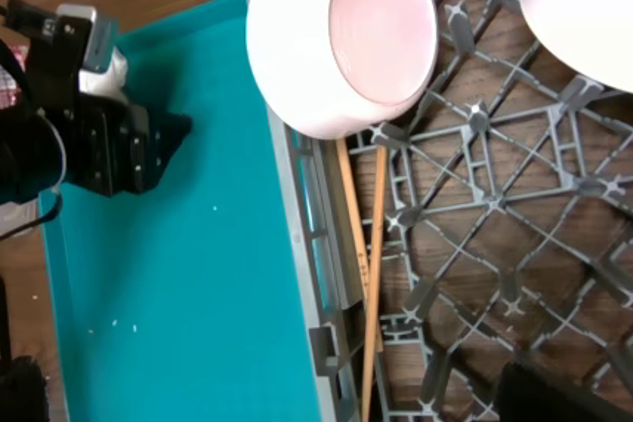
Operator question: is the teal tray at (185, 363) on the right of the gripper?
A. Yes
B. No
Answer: B.
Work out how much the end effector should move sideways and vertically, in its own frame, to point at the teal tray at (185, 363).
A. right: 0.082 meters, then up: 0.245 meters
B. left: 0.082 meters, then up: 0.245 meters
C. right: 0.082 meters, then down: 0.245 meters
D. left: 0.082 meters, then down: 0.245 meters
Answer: D.
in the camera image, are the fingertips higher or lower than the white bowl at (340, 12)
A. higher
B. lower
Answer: B.
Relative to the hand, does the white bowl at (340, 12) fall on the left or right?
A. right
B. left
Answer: A.
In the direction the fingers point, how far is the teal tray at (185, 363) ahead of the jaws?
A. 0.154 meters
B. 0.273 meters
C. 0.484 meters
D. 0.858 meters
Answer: B.
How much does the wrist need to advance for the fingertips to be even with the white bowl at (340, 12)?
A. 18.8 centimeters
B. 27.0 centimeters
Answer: A.
